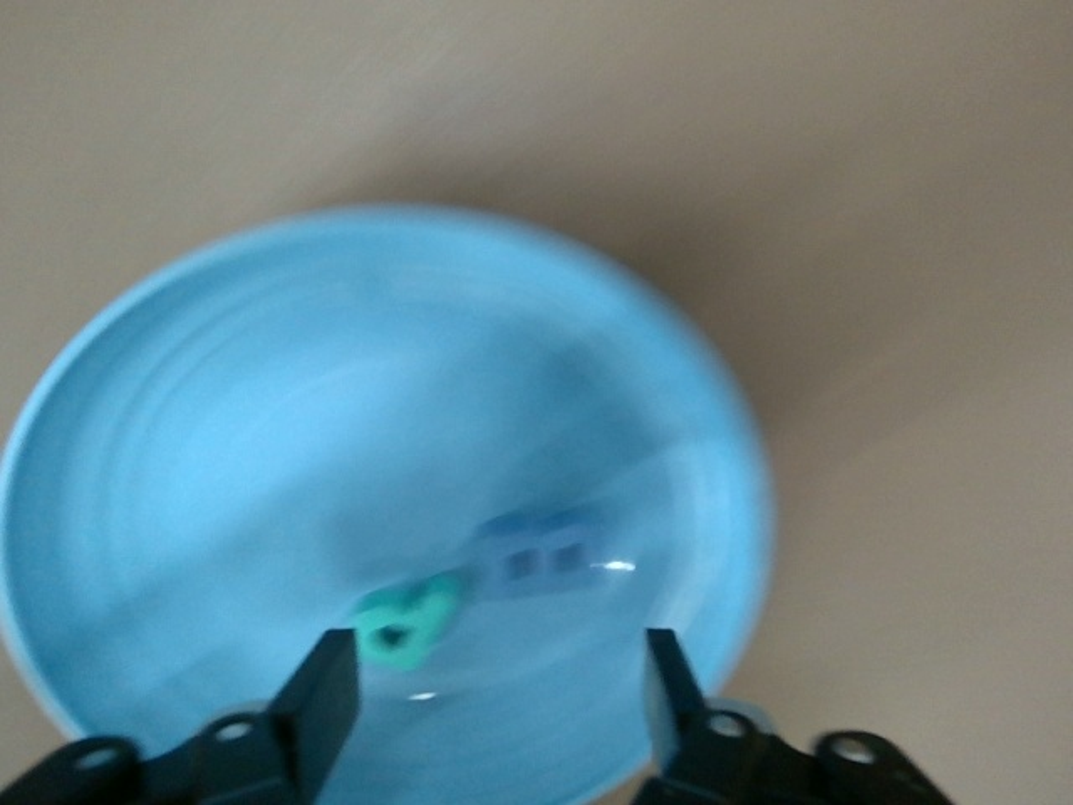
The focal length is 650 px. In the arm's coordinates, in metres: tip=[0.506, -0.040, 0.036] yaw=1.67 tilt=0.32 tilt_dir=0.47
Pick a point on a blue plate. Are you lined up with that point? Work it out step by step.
Blue plate: pixel (414, 423)
Going straight down, the gripper lands at: (493, 573)
Gap right in the image ≈ -0.019 m
Gap up in the image ≈ 0.049 m
Image right, in the arm's axes = (cos(yaw), sin(yaw)) = (cos(1.67), sin(1.67)) = (-0.099, 0.995)
Image up, in the arm's axes = (-sin(yaw), cos(yaw)) = (-0.995, -0.099)
Move = gap right × image right + gap up × image up = -0.019 × (-0.099, 0.995) + 0.049 × (-0.995, -0.099) = (-0.047, -0.024) m
New position = tip + move = (0.506, -0.040) + (-0.047, -0.024) = (0.459, -0.064) m
Length of the move = √((-0.047)² + (-0.024)²) = 0.053 m
Lined up (within 0.02 m)? 0.053 ≥ 0.02, so no
